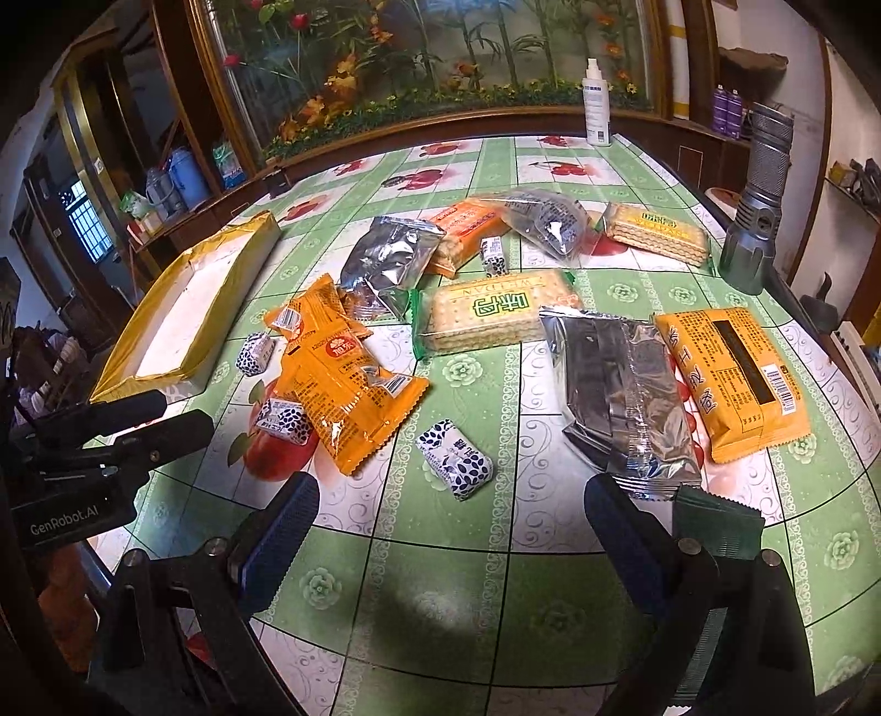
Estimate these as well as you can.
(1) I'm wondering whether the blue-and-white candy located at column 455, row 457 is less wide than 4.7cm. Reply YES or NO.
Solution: YES
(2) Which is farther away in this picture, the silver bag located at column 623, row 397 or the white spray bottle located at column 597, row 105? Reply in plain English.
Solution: Between the silver bag located at column 623, row 397 and the white spray bottle located at column 597, row 105, the more distant from the lens is the white spray bottle.
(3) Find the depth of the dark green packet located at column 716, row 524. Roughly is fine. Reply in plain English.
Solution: The z-distance from the camera to the dark green packet located at column 716, row 524 is 10cm.
